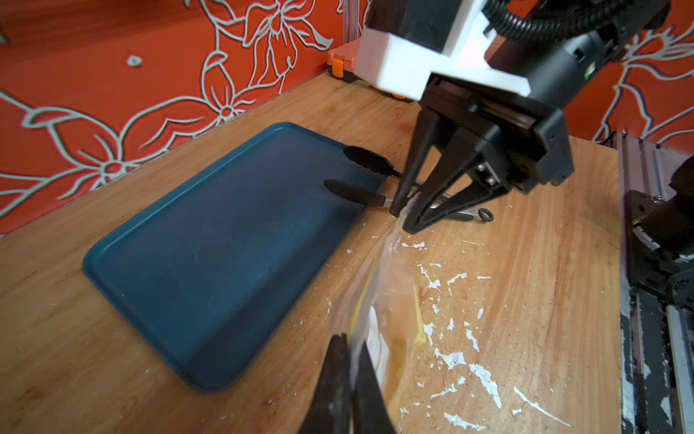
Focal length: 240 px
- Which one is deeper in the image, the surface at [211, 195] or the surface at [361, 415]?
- the surface at [211, 195]
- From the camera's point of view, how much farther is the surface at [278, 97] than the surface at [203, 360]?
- ~36.0 cm
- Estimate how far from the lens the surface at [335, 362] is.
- ~7.8 cm
